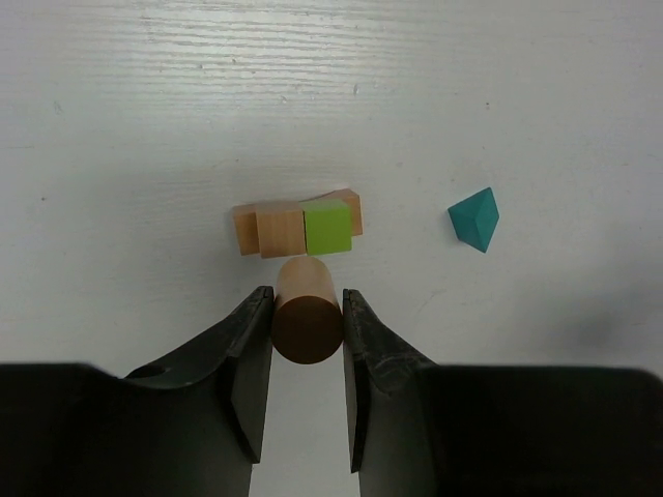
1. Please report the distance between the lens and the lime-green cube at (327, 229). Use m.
0.219m
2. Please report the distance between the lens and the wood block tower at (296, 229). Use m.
0.216m
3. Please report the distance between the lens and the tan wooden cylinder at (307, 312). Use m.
0.125m
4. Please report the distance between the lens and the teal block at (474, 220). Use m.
0.260m
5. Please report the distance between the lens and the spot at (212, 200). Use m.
0.250m
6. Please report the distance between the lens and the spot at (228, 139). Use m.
0.241m
